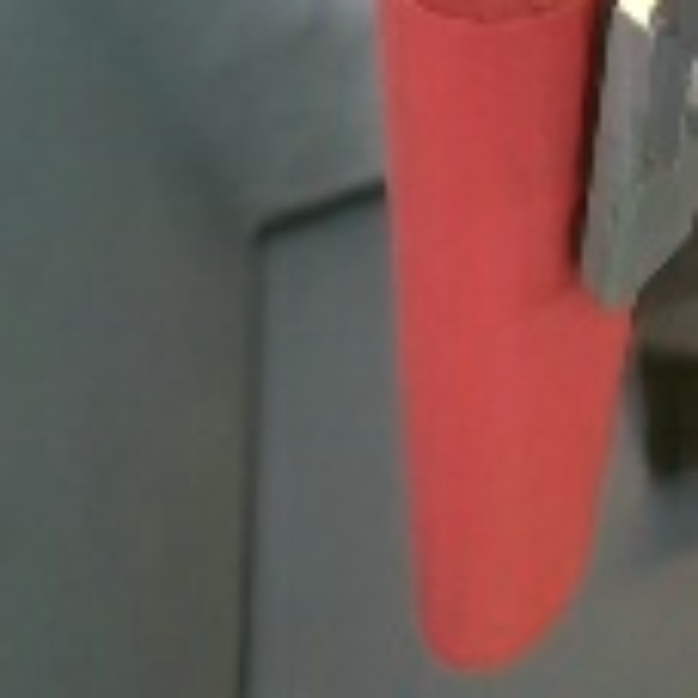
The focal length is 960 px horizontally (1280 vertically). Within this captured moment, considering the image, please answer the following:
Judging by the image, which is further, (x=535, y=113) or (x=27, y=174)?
(x=27, y=174)

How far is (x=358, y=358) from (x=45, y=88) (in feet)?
0.728

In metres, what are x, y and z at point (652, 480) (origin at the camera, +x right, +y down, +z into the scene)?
(0.148, 0.048, 0.454)

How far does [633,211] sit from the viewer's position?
0.129 meters

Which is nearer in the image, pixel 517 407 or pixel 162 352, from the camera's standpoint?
pixel 517 407

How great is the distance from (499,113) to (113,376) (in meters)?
0.408

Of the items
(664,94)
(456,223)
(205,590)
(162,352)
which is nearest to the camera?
(664,94)

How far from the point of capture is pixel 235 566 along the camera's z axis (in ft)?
1.624

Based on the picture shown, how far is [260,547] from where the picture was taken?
20.08 inches

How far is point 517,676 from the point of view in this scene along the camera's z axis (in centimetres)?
42.3

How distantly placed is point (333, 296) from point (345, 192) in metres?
0.065

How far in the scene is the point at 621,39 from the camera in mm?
116

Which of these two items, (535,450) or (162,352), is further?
(162,352)

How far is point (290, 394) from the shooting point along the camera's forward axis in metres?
0.563

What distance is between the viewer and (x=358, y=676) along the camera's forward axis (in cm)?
45.0

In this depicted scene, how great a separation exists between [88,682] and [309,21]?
1.161 ft

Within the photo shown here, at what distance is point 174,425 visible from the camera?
519 mm

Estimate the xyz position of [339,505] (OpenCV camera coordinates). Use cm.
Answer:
(-0.4, 6.1, 50.8)

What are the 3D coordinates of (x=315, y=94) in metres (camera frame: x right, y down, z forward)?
(-0.021, -0.125, 0.636)

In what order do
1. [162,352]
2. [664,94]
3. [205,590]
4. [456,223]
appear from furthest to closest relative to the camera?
1. [162,352]
2. [205,590]
3. [456,223]
4. [664,94]

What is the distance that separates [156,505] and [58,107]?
211mm

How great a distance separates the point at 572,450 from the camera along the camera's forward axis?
0.184 metres

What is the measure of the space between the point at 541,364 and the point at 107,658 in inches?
12.45
